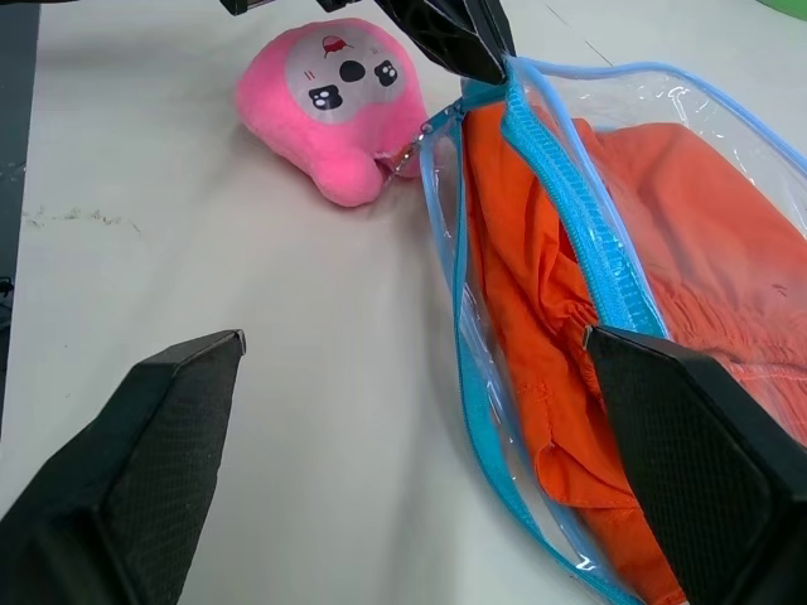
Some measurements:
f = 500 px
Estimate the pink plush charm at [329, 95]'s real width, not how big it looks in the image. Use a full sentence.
To fit around the pink plush charm at [329, 95], the fingers should spread 7.8 centimeters.
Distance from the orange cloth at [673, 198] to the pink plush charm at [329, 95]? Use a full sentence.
Taking depth into account, the pink plush charm at [329, 95] and the orange cloth at [673, 198] are 18.3 centimeters apart.
